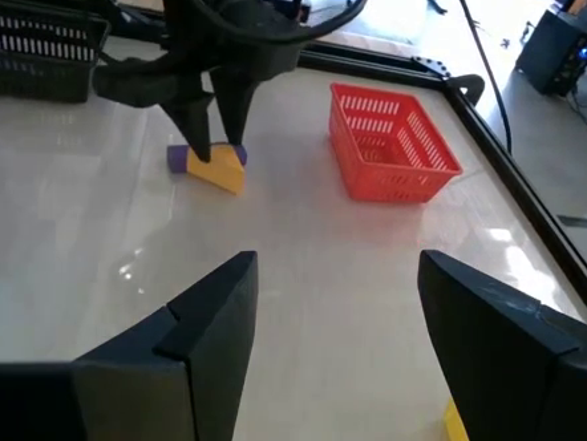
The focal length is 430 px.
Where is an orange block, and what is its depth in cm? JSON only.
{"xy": [223, 172], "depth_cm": 39.9}
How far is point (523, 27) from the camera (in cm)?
372.7
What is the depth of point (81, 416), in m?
0.04
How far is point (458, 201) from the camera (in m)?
0.48
